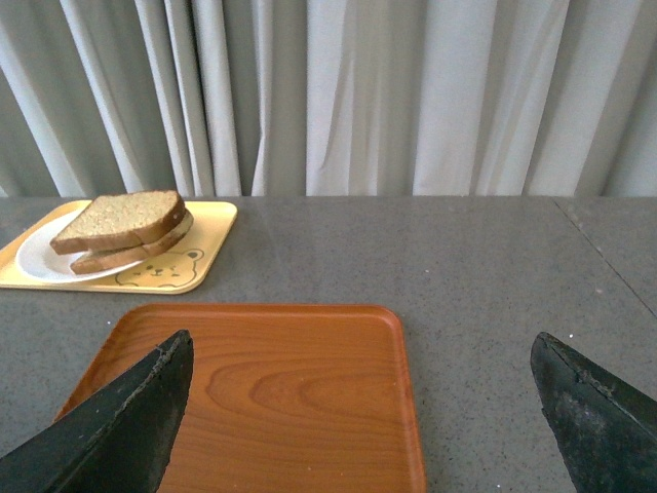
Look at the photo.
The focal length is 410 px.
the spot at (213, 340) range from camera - 42.5 centimeters
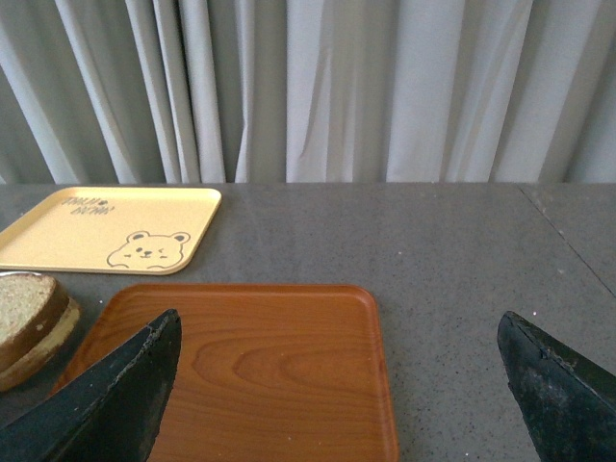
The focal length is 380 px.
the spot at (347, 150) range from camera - 66.4 centimeters
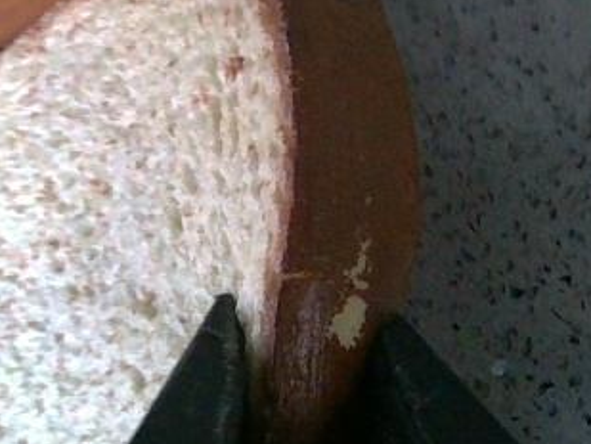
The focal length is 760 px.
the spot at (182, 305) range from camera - 11.5 centimeters
